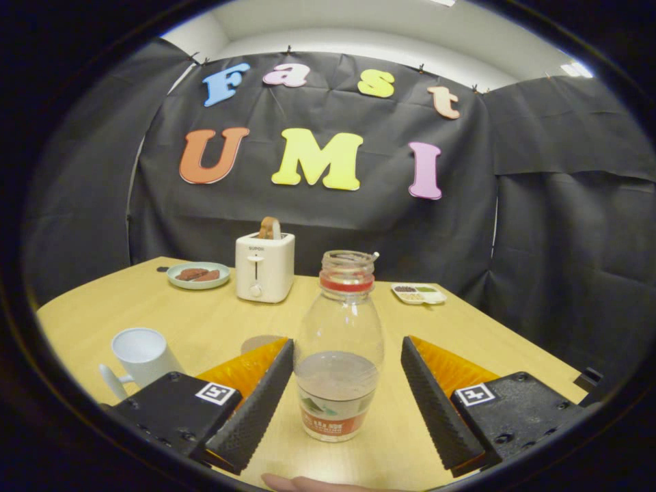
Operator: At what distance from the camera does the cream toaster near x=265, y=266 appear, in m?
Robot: approximately 0.499 meters
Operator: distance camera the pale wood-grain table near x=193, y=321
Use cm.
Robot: approximately 36.8 centimeters
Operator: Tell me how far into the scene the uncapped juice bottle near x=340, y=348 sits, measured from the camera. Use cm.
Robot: approximately 10.9 centimeters
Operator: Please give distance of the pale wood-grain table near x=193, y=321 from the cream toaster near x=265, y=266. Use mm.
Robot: approximately 219 millimeters
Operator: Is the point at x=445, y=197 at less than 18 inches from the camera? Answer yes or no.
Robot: no
